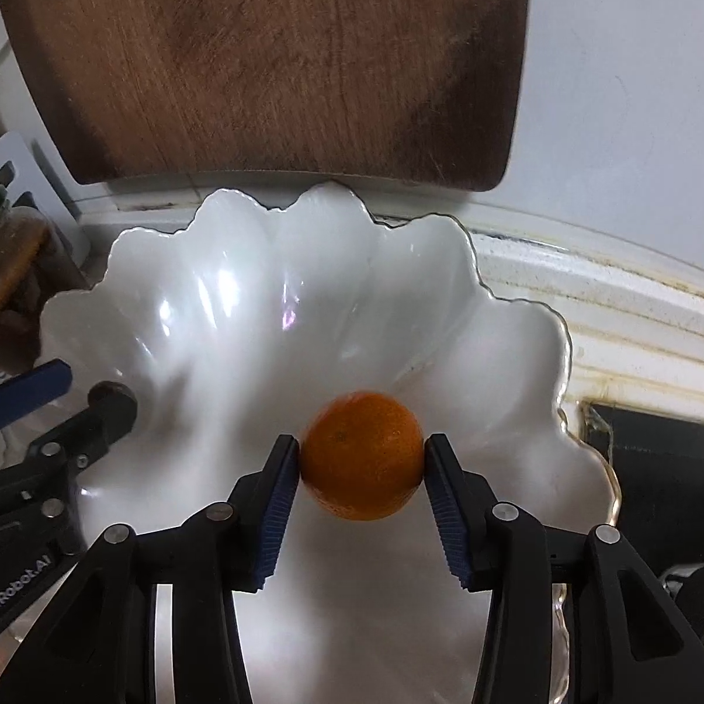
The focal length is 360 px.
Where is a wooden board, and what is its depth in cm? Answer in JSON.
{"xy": [328, 59], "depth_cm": 9.1}
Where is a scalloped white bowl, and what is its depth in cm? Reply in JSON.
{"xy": [237, 322], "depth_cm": 19.5}
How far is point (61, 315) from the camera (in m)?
0.15
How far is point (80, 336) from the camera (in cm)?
16.3
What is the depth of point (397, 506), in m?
0.11
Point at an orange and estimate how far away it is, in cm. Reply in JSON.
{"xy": [363, 446], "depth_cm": 10.7}
